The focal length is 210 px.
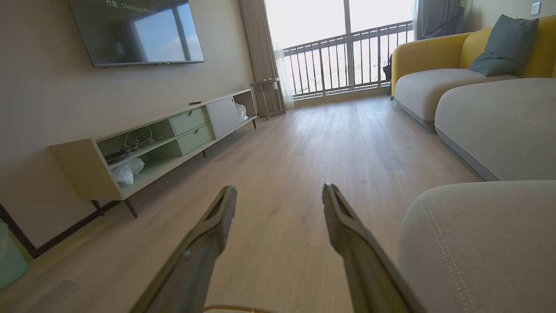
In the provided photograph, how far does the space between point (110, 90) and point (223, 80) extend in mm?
1337

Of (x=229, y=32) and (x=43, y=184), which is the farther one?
(x=229, y=32)

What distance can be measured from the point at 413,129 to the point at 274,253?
1404mm

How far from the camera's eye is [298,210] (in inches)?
39.37

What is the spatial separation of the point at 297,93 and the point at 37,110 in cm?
300.8

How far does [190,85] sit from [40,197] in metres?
1.393

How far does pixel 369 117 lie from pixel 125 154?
2009 mm

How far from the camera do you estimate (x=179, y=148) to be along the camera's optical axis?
4.956ft

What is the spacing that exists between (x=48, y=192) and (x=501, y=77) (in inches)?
102.22

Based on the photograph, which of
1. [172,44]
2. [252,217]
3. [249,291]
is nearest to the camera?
[249,291]

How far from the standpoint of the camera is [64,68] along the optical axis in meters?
1.160

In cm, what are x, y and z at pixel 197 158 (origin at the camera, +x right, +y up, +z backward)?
(-75.9, -3.1, -203.7)

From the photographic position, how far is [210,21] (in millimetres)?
2434

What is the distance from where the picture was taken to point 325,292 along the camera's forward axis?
616mm

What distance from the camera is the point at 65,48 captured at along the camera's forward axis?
1.166m

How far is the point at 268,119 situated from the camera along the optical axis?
2.999m

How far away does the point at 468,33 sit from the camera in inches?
71.49

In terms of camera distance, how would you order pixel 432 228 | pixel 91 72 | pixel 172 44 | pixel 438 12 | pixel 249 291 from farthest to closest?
pixel 438 12 → pixel 172 44 → pixel 91 72 → pixel 249 291 → pixel 432 228

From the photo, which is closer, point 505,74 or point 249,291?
point 249,291

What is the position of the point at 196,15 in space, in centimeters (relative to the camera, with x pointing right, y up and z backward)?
(-85.9, 148.8, -224.7)

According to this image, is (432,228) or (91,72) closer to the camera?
(432,228)

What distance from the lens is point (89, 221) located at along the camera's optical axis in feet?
4.199

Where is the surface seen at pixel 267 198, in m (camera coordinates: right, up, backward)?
(-0.055, -0.231, -1.155)
